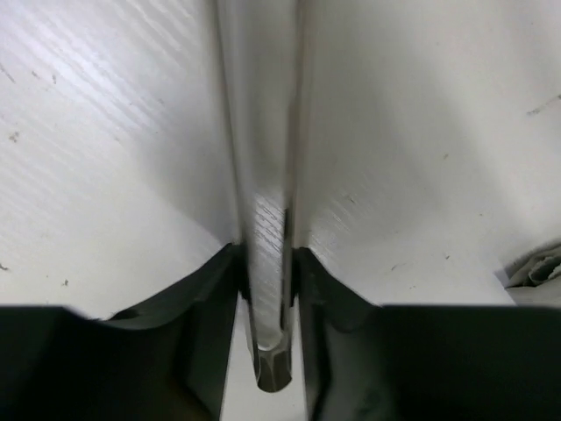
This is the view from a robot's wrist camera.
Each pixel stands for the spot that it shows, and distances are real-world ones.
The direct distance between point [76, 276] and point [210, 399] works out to 10cm.
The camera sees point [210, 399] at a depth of 9cm.
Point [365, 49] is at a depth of 10cm.
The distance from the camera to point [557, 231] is 15cm.
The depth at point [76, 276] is 15cm.
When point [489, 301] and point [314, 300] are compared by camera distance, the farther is point [489, 301].
